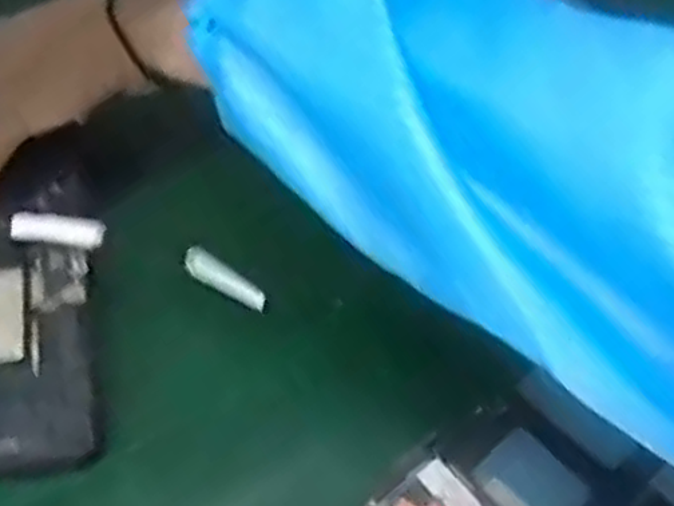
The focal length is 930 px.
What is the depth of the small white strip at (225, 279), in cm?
36.6
